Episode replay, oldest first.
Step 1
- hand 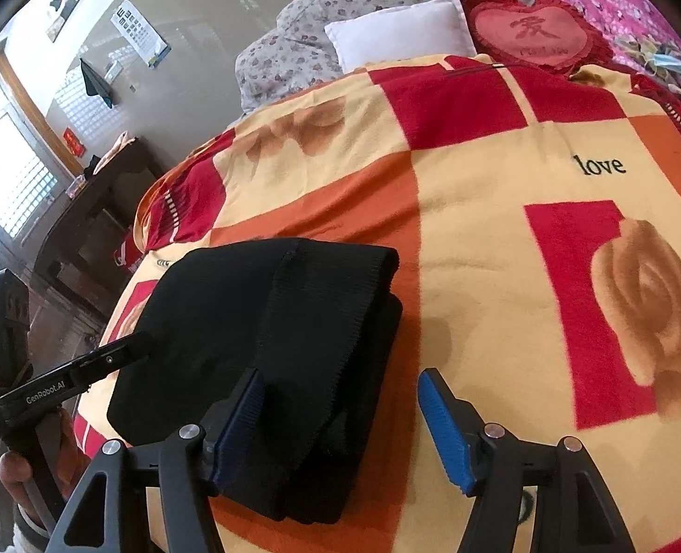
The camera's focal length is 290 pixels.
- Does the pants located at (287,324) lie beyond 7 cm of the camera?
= Yes
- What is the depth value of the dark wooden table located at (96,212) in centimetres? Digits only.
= 151.6
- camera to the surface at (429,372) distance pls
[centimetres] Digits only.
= 10.7
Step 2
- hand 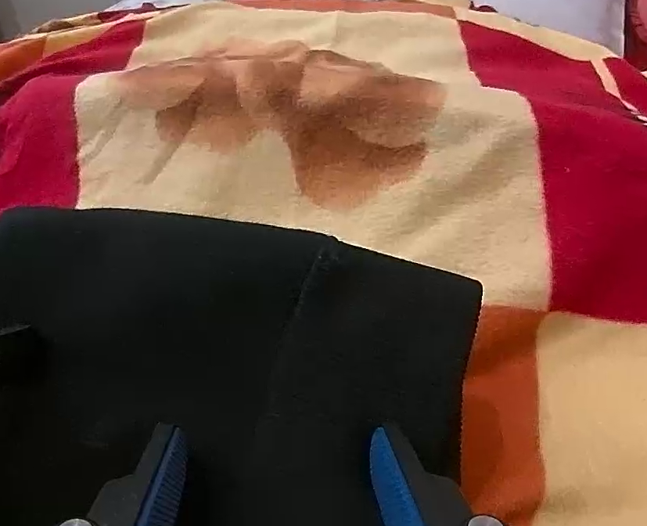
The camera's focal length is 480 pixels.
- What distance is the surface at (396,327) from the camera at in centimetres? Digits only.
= 13.0
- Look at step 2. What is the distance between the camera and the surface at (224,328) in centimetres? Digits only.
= 13.4
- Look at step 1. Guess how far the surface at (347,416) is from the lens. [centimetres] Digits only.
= 10.4
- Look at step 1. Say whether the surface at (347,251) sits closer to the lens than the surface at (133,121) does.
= Yes
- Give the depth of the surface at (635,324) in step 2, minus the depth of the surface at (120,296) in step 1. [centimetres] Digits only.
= -104.4
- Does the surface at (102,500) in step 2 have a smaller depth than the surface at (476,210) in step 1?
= Yes
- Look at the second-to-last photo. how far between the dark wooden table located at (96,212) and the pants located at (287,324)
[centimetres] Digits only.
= 230.1
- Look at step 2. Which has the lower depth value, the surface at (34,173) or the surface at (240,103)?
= surface at (240,103)
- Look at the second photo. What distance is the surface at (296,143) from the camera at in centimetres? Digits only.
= 22.3
